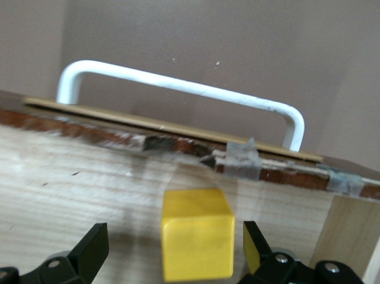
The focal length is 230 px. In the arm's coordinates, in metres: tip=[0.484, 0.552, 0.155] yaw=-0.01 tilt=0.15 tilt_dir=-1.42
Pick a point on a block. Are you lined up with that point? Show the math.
Block: pixel (197, 240)
Where the gripper would land: (176, 226)
Gap right in the image ≈ 0.014 m
Gap up in the image ≈ 0.002 m
Image right, in the arm's axes = (cos(yaw), sin(yaw)) = (cos(-0.01), sin(-0.01)) = (1.000, -0.010)
Image up, in the arm's axes = (-sin(yaw), cos(yaw)) = (0.010, 1.000)
Move = gap right * image right + gap up * image up = 0.014 * (1.000, -0.010) + 0.002 * (0.010, 1.000) = (0.014, 0.002) m
New position = tip + move = (0.484, 0.552) + (0.014, 0.002) = (0.498, 0.554) m
Distance to move = sqrt(0.014^2 + 0.002^2) = 0.014 m
Lined up (within 0.02 m)? 0.014 < 0.02, so yes
